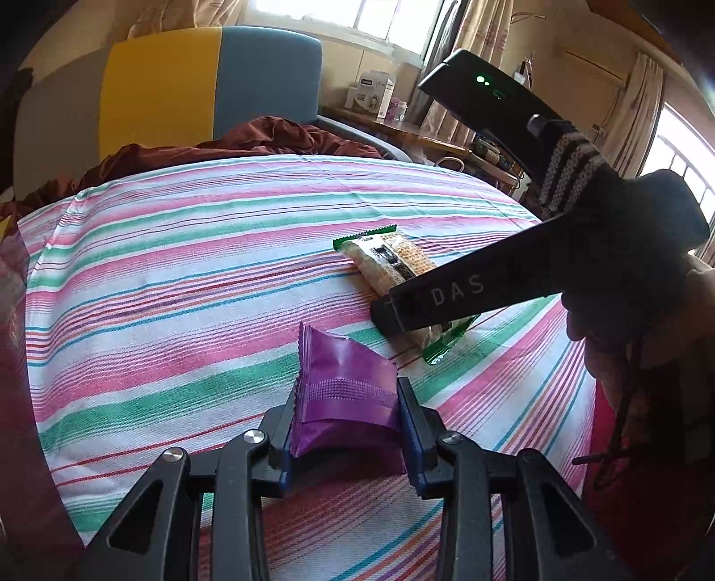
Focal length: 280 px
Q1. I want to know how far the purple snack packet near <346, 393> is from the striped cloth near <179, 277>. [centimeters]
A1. 13.4 cm.

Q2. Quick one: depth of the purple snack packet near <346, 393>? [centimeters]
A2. 9.4 cm.

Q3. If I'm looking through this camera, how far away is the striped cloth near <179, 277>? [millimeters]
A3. 152 mm.

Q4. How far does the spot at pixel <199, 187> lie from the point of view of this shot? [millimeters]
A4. 245 mm.

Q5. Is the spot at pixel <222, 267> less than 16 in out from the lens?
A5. Yes.

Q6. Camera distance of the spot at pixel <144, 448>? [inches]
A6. 3.1 in.

